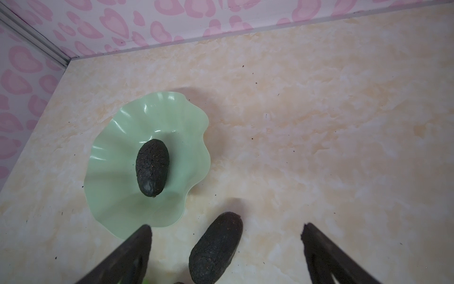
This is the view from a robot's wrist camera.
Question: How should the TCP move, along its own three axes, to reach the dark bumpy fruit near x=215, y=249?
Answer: left by 0.011m; down by 0.117m; forward by 0.063m

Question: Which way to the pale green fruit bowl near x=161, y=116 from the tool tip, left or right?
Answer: left

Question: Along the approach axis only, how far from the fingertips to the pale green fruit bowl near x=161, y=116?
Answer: 0.241m

